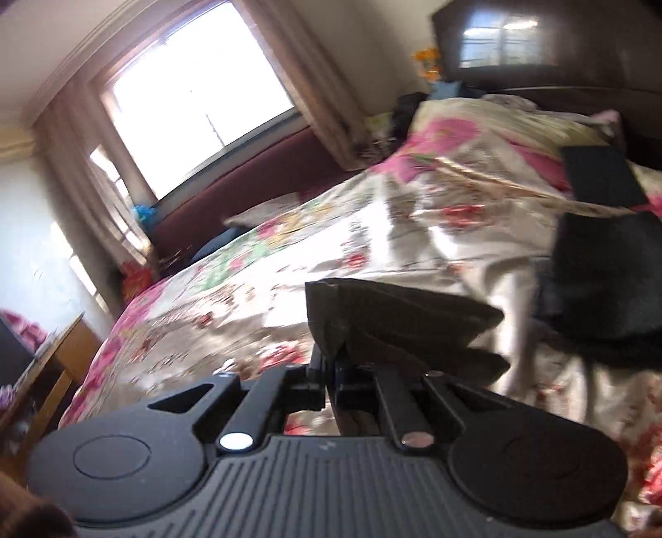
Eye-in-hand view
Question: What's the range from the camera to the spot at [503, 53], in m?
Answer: 0.733m

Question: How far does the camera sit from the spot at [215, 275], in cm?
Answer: 109.2cm

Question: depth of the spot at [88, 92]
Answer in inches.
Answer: 68.6in

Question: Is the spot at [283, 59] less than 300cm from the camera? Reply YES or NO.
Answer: YES

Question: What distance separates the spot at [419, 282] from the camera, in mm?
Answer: 504mm

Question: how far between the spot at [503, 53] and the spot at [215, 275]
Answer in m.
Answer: 1.336m

